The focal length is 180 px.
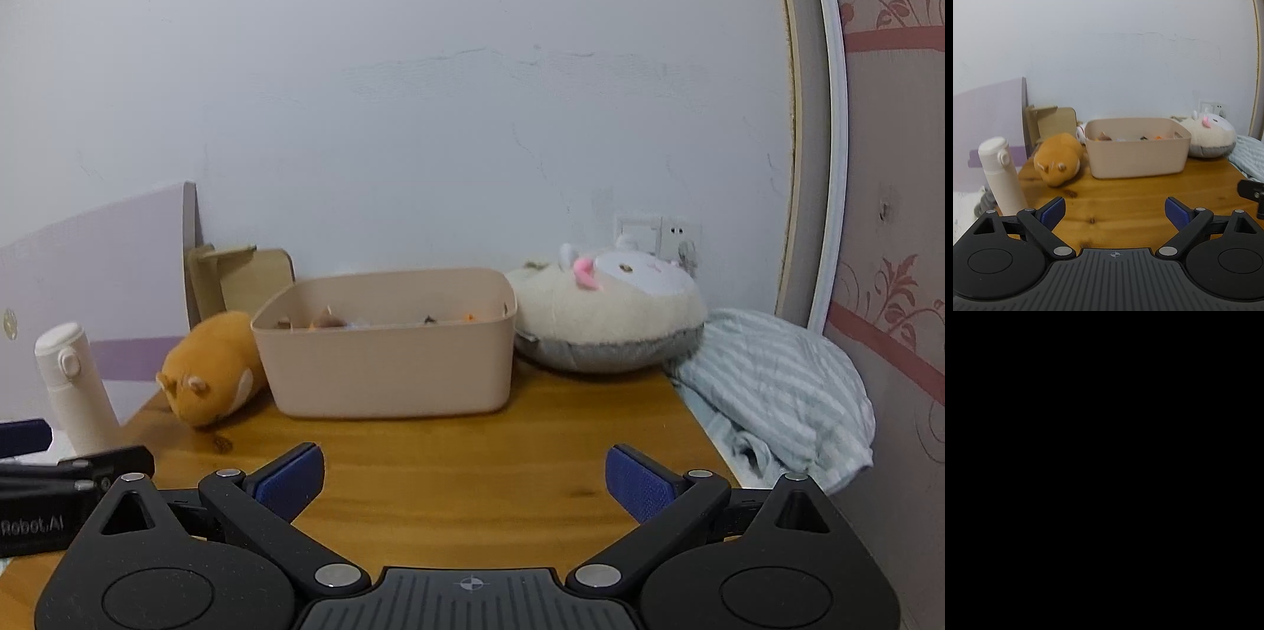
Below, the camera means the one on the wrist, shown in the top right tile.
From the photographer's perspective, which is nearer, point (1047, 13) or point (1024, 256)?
point (1024, 256)

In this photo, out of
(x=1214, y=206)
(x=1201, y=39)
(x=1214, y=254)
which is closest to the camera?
(x=1214, y=254)

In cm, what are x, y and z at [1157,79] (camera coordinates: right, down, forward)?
(20.6, -32.7, 70.1)

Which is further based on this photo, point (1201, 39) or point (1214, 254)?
point (1201, 39)

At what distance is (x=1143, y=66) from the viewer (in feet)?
2.211

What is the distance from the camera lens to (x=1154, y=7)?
54.8 centimetres

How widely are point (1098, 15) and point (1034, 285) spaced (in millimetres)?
812

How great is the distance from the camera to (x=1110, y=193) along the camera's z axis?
0.441 m

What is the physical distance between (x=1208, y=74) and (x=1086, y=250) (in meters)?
0.886

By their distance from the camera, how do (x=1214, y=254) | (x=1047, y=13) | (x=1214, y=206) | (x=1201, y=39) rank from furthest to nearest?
(x=1201, y=39), (x=1047, y=13), (x=1214, y=206), (x=1214, y=254)

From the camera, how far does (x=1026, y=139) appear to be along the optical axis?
2.313 feet

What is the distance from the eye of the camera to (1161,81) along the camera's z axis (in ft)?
2.308

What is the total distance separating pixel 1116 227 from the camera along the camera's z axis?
0.341 m

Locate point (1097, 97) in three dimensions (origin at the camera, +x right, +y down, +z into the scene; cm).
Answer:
(-4.7, -24.4, 73.2)

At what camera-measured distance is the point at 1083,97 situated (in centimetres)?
73.0

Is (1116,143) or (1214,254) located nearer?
(1214,254)

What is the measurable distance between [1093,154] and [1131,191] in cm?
13.4

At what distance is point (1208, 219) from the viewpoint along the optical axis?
0.080 metres

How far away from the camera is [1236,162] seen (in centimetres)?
57.1

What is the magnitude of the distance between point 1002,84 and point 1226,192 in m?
0.923

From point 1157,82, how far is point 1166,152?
406 millimetres

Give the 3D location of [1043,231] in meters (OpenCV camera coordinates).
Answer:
(-0.031, 0.036, 0.075)

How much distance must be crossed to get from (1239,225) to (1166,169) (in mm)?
414
